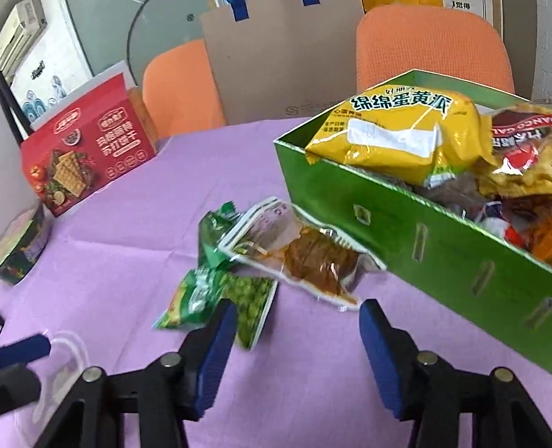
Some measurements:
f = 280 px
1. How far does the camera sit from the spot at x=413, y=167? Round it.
That's 12 cm.
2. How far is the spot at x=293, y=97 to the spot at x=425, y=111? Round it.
About 59 cm apart.
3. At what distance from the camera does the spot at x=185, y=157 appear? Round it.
Depth: 35 cm.
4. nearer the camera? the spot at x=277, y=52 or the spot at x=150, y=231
The nearer one is the spot at x=150, y=231.
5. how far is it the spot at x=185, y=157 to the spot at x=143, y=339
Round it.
Looks like 25 cm.
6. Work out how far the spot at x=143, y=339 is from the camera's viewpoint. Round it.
About 17 cm from the camera.
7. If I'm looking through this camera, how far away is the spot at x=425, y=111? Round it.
It's 12 cm away.
